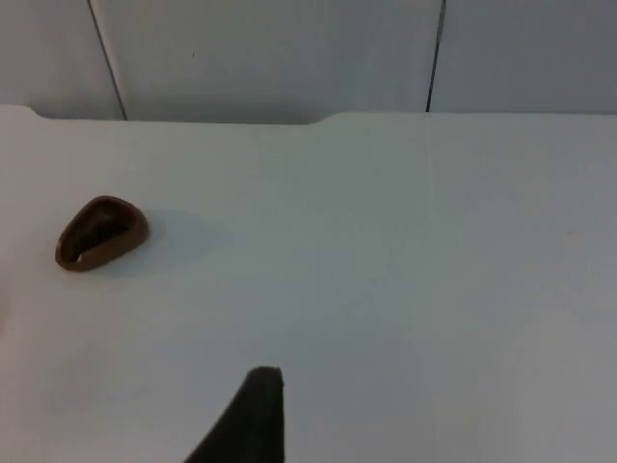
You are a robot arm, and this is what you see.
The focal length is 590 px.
What distance separates pixel [383, 349] from the camera? Say it as you would aloud. Answer: twenty inches
What's the camera depth reading for pixel [507, 366]? Say it as you would aloud. Answer: twenty inches
How far from the camera would you say pixel [134, 239] is? Say it as you would aloud. Answer: twenty-four inches
Between pixel [278, 112] and pixel [107, 333], what's closest to the camera? Answer: pixel [107, 333]
So how far away from us is pixel [602, 401] in this picture? Say it as you would aloud. Answer: nineteen inches
I'd like the distance from the camera to pixel [133, 184]. Say it as you would aloud. Answer: twenty-seven inches
